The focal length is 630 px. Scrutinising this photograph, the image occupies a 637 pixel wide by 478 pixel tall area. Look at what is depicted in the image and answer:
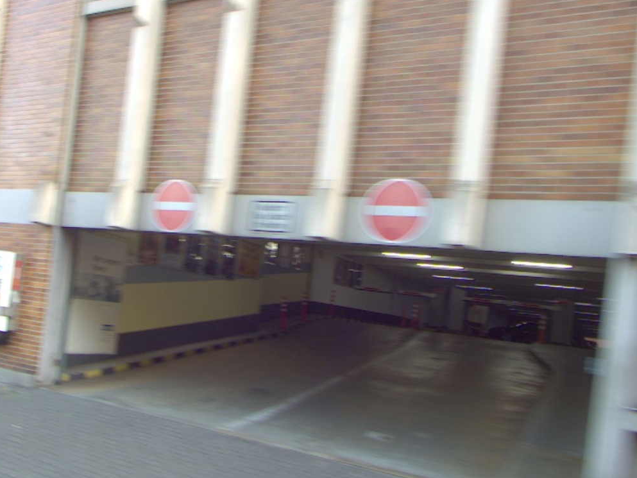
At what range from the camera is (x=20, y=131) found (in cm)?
845

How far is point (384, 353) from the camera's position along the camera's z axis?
13733 millimetres

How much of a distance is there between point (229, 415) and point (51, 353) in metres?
2.58

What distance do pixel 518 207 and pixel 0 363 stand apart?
666 cm

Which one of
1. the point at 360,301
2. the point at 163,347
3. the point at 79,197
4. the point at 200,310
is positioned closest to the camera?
the point at 79,197

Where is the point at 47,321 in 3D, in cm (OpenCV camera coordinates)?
(-357, 102, 787)

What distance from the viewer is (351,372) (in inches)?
435

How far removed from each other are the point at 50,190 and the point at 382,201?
4.31 meters

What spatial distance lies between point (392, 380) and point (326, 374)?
3.54 ft

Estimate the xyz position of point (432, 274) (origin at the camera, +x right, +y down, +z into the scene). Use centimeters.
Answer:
(434, 140, 2574)

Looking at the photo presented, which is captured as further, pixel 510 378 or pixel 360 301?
pixel 360 301

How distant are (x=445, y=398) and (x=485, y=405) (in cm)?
57

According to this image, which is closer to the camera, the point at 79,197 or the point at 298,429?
the point at 298,429

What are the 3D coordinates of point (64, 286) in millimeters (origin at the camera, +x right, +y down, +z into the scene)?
(-3416, 588, 8120)

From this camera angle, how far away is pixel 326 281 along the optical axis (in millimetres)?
20625

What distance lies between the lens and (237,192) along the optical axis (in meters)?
7.14

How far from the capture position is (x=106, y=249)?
9.61 meters

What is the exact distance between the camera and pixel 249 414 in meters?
7.76

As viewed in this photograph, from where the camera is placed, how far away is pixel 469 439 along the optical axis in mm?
7664

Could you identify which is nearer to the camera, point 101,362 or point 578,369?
point 101,362

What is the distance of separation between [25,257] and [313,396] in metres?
4.40

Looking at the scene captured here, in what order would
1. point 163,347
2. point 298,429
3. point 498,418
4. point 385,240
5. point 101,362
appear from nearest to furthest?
point 385,240 → point 298,429 → point 498,418 → point 101,362 → point 163,347

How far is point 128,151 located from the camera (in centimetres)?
749
